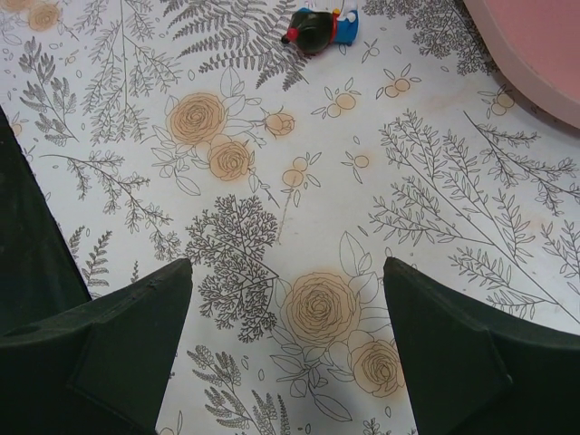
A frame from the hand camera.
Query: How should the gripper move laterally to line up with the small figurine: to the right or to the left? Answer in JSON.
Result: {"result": "right"}
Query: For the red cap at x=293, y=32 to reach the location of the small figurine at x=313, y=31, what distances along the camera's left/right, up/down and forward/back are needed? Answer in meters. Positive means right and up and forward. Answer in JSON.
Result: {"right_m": 0.012, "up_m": 0.001, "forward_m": 0.001}
